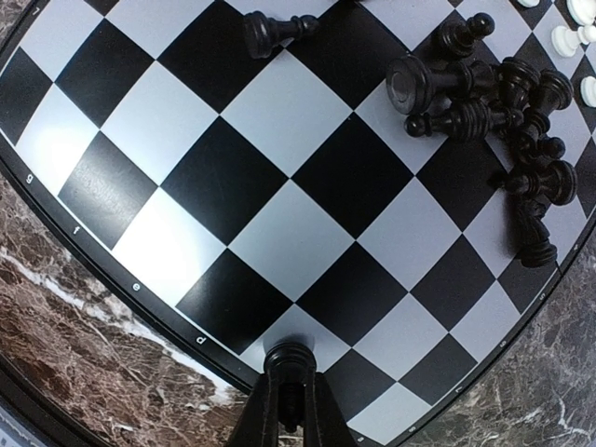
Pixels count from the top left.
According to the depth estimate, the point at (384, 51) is 98 mm from the camera.
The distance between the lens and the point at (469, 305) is 120 mm.
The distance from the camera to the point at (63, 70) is 91 mm.
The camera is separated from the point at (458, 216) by 111 mm.
